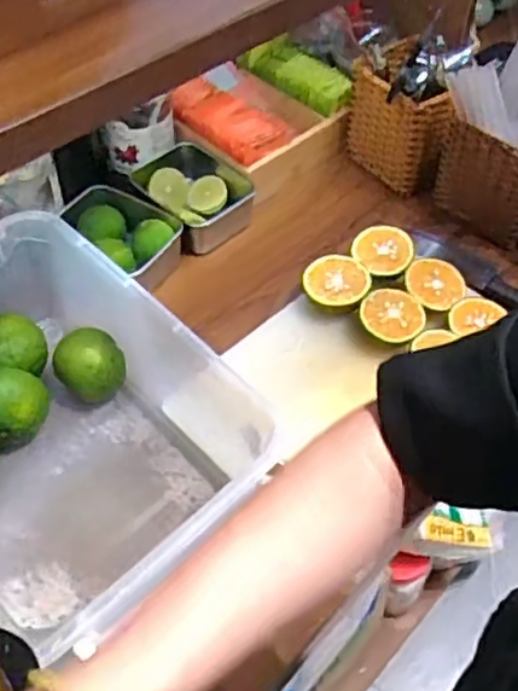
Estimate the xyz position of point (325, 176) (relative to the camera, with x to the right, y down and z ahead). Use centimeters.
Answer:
(8.4, -21.3, 92.3)

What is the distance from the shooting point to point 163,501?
683 millimetres

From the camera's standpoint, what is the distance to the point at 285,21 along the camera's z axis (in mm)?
610

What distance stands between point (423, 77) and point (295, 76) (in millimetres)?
175

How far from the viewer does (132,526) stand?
67.3cm

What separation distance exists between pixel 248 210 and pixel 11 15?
0.375 metres

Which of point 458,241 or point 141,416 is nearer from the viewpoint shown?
point 141,416

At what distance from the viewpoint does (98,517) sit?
0.678 metres

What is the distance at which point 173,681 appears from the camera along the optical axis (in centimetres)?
30.7

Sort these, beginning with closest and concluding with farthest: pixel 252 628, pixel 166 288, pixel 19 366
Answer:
pixel 252 628 → pixel 19 366 → pixel 166 288

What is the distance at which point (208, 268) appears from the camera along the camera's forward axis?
2.743ft

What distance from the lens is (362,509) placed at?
1.145 ft

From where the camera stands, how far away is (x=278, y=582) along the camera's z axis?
333 millimetres

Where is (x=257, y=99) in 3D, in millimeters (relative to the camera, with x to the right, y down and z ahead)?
(-2, -324, 957)

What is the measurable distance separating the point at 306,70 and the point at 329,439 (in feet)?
2.329

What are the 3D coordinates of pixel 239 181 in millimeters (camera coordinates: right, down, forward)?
(-23, -198, 887)

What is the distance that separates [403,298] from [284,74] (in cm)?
37.3

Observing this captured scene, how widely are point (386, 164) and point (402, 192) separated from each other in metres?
0.041

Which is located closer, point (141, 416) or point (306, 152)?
point (141, 416)

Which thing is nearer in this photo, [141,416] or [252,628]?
[252,628]

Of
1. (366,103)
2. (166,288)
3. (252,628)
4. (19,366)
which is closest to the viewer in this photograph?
(252,628)

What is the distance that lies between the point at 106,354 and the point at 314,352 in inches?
8.18

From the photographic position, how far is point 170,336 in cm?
65.5
